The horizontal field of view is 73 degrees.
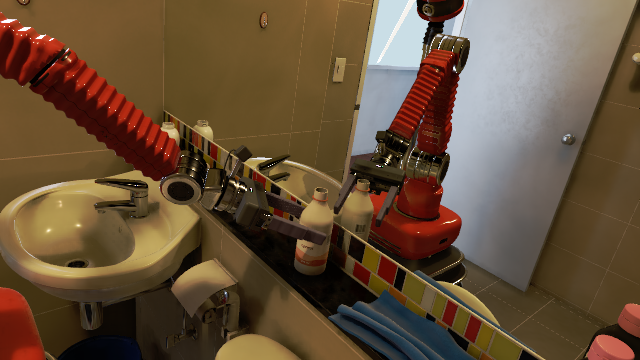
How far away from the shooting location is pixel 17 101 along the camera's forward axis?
1279mm

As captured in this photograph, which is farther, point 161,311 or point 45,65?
point 161,311

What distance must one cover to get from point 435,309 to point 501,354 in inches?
4.97

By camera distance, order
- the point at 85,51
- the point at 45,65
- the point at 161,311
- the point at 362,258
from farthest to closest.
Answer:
1. the point at 161,311
2. the point at 85,51
3. the point at 362,258
4. the point at 45,65

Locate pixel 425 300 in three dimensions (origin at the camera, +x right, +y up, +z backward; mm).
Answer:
(190, -217, -782)

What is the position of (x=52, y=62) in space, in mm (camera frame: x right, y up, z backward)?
(-381, 168, -618)

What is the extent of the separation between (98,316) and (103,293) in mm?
318

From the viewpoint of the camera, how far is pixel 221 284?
1.067 meters

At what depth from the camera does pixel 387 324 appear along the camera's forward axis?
0.755 m

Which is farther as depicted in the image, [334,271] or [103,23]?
[103,23]

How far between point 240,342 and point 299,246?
9.44 inches

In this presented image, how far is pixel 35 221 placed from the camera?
1278 millimetres

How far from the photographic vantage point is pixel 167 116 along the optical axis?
5.093 ft

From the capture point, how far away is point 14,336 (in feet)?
2.690

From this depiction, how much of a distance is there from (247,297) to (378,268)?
0.369 metres

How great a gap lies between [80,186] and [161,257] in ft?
1.666

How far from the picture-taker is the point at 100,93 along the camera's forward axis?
66.7 cm

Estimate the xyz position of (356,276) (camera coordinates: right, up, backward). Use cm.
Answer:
(7.7, -20.3, -91.3)

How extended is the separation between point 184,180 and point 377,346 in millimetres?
435

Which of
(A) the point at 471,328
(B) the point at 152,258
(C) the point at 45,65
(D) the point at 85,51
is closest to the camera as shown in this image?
(C) the point at 45,65

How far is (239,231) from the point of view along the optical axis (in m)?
1.033

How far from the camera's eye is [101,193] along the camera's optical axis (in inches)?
53.94

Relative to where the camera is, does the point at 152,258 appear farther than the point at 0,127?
No
